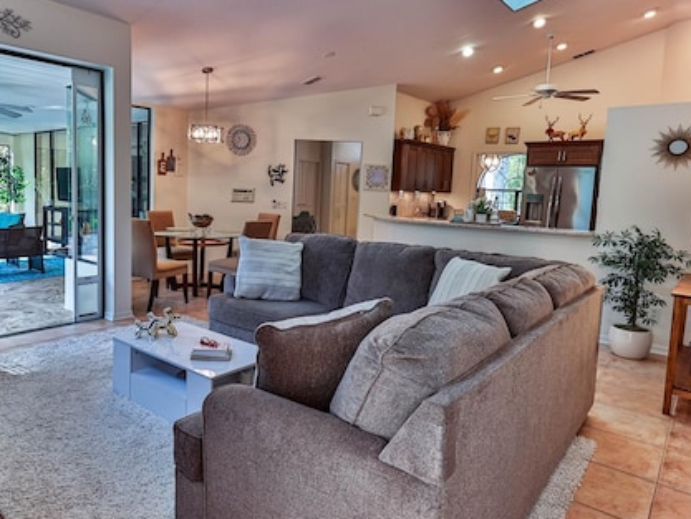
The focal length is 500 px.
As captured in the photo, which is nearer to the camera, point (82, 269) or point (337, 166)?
point (82, 269)

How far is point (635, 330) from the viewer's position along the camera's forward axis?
4.66 m

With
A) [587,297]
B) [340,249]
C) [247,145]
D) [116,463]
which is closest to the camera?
[116,463]

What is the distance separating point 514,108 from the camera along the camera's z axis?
8.26m

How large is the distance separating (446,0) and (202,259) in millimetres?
3902

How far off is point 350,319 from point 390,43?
4.76 meters

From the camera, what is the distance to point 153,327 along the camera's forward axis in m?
2.95

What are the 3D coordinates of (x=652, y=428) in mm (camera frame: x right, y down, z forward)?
(1756, 979, 3279)

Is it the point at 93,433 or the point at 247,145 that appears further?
the point at 247,145

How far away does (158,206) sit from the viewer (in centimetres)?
760

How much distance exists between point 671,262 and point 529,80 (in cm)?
425

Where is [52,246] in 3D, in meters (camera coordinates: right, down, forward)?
(-5.11, -0.23, 8.15)

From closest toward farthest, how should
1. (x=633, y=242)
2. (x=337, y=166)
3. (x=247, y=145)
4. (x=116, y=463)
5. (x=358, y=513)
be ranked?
(x=358, y=513), (x=116, y=463), (x=633, y=242), (x=247, y=145), (x=337, y=166)

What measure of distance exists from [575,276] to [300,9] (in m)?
3.29

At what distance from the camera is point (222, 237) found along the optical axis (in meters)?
5.98

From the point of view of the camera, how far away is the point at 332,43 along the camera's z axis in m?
5.48

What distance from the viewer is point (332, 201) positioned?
9.32m

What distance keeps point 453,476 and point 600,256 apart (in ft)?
13.5

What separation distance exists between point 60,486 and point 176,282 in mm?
4220

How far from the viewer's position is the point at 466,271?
3.23m

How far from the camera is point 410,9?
16.1 ft

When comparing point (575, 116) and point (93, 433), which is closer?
point (93, 433)

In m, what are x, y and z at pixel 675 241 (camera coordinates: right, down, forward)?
(2.80, -0.17, 4.82)
